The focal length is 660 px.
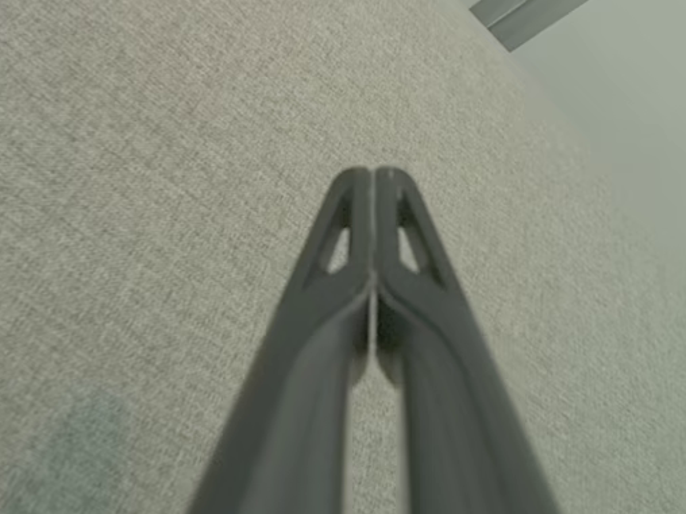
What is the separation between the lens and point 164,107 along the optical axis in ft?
0.64

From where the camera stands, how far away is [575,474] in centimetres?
26.4

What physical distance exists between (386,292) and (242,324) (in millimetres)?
114

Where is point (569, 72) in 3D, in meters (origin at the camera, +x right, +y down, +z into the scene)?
(0.271, -0.220, 0.755)

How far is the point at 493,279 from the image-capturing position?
0.28 meters

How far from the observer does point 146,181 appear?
0.601 ft

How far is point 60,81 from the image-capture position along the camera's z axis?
17.6cm

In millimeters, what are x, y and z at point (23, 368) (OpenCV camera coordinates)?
(-70, 24, 149)

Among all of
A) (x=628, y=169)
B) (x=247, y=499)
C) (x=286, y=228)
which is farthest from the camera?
(x=628, y=169)

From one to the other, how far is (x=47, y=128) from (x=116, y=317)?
0.172 ft

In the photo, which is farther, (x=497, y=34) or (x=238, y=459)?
(x=497, y=34)

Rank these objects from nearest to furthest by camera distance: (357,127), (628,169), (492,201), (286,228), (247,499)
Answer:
(247,499) → (286,228) → (357,127) → (492,201) → (628,169)

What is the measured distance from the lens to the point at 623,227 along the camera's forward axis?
41.3 cm

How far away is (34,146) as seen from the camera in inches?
6.50

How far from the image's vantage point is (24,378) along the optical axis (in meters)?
0.15

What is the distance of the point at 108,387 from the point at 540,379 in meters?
0.17

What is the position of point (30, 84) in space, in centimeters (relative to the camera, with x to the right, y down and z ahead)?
(-8.3, -4.6, 16.9)

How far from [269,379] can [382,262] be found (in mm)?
22

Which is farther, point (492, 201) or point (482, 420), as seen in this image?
point (492, 201)

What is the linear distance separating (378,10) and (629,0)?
500mm

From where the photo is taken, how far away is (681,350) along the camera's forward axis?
0.38 meters

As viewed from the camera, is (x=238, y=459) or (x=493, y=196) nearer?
(x=238, y=459)

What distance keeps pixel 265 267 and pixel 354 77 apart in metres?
0.11
